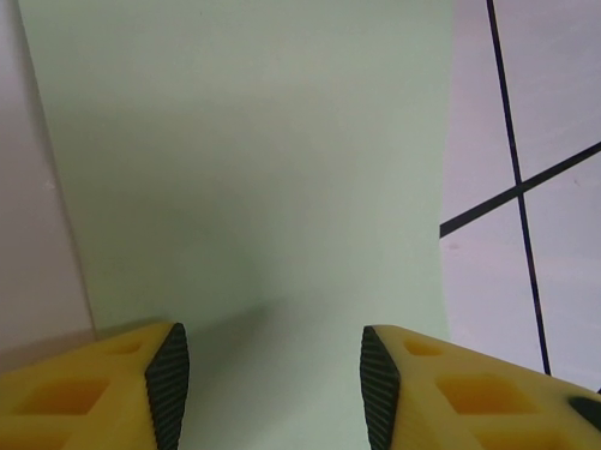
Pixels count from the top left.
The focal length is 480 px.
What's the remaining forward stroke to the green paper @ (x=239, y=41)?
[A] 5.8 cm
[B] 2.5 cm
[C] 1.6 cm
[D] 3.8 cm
D

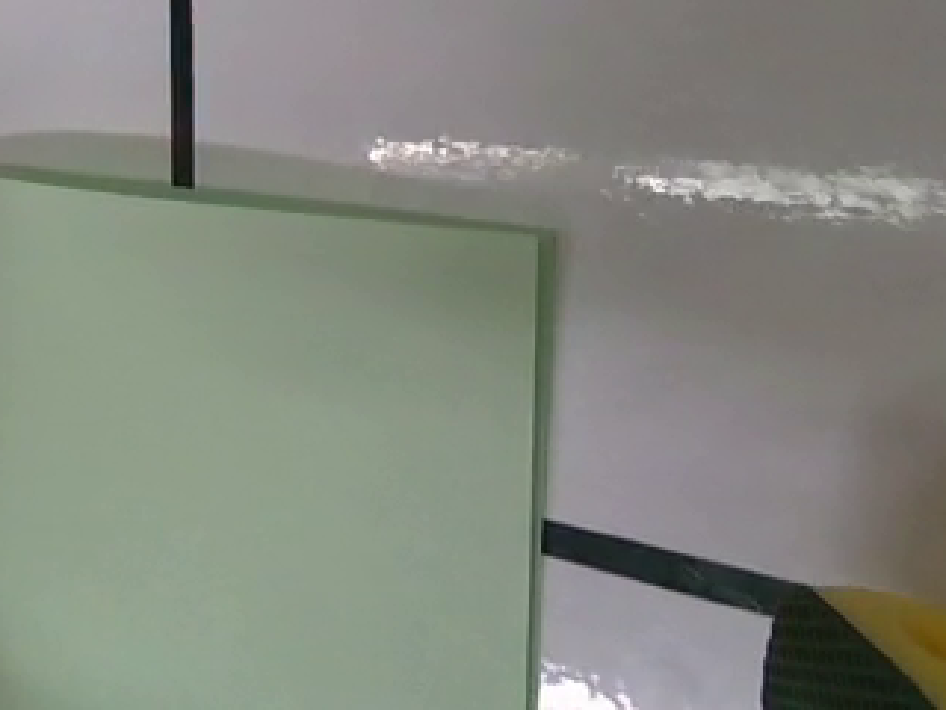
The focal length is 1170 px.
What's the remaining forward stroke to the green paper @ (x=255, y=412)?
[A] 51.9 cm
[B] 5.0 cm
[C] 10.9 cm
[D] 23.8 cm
B

